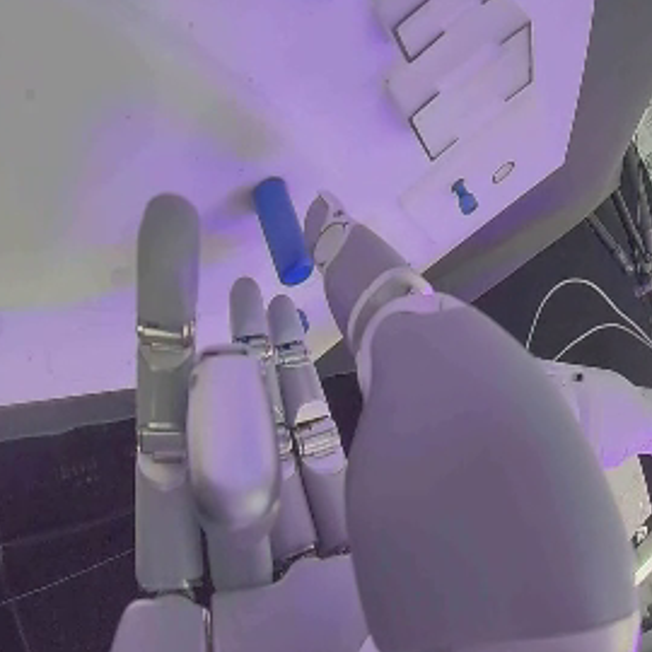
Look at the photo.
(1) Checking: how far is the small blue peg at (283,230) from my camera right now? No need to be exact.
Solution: 5 inches.
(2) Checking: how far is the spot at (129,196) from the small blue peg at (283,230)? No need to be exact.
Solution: 3 inches.
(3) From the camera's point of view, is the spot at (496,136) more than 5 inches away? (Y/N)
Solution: Y.
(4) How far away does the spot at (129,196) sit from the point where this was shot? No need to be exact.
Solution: 5 inches.
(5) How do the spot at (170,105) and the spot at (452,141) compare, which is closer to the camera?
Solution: The spot at (170,105).
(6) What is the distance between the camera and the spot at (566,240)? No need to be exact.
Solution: 24 inches.
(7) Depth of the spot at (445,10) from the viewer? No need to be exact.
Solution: 4 inches.
